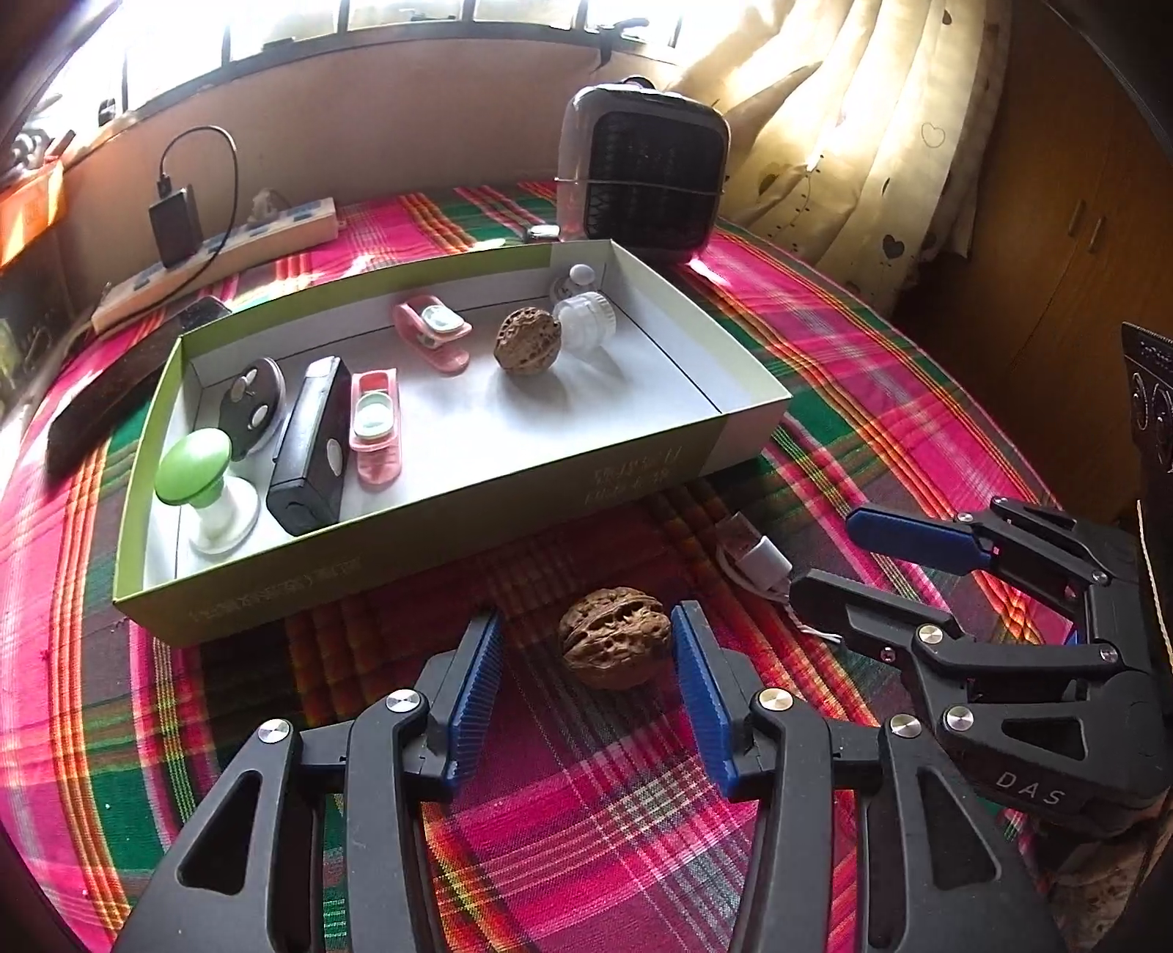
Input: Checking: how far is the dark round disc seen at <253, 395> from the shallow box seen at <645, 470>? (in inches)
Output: 6.1 inches
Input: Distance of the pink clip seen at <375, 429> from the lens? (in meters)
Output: 0.135 meters
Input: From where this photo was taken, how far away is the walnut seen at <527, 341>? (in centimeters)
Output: 17.6 centimeters
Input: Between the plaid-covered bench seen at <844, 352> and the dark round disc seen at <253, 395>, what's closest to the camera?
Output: The dark round disc
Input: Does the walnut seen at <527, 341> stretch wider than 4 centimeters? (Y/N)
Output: N
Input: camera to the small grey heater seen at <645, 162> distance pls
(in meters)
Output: 0.230 meters
